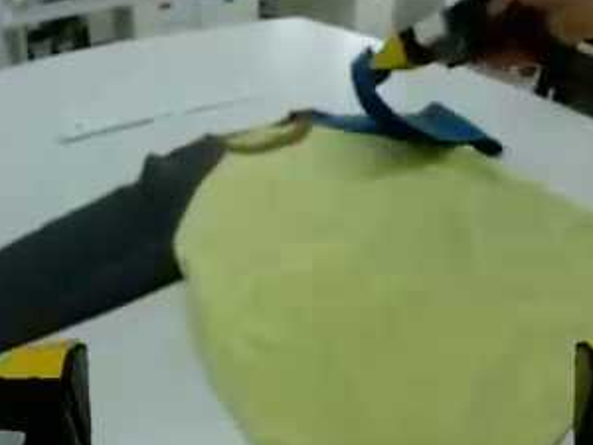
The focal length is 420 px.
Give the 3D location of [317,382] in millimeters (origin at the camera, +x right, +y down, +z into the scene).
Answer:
(10, 89, 220)

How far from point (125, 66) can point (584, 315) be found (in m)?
0.846

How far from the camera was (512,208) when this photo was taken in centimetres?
35.4

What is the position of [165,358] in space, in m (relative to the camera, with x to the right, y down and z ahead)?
(-0.078, 0.082, 0.233)

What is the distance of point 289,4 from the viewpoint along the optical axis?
3122 millimetres

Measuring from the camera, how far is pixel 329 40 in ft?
3.088

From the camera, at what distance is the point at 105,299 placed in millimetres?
267

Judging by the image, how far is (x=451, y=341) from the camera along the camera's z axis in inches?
9.38

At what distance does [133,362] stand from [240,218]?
155 mm

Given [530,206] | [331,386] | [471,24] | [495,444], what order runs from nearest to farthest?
[495,444]
[331,386]
[471,24]
[530,206]

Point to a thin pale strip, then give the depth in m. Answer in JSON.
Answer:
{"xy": [155, 115], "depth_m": 0.535}

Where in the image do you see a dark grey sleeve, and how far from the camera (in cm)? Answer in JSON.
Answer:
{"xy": [16, 289], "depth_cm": 26.8}

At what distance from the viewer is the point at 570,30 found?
0.825 ft

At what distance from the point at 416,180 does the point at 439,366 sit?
21.6 centimetres

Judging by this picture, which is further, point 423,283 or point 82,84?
point 82,84

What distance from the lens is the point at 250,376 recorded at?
8.75 inches

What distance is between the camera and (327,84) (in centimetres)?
65.0

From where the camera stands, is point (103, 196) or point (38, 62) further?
point (38, 62)

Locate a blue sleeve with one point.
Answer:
(422, 119)

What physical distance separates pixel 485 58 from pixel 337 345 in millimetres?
268
